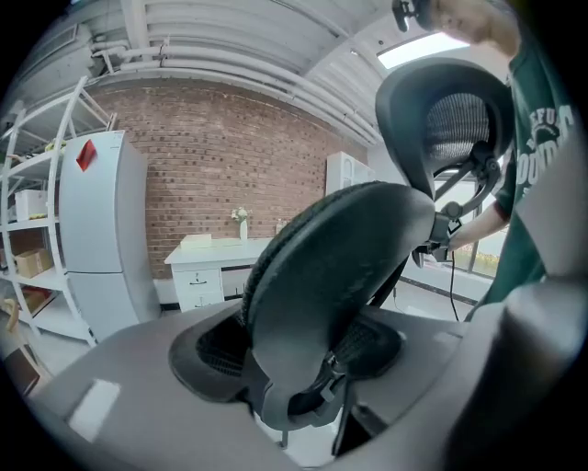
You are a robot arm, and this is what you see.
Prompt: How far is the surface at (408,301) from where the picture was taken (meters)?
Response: Roughly 1.583m

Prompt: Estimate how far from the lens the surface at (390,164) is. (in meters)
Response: Roughly 2.183m

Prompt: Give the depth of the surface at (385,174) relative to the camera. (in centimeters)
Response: Roughly 232.0cm

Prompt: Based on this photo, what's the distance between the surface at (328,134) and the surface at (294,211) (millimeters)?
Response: Roughly 1417mm

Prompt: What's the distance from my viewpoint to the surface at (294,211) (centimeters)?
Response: Roughly 181.4cm

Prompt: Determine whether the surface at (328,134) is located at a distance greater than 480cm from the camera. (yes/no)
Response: No

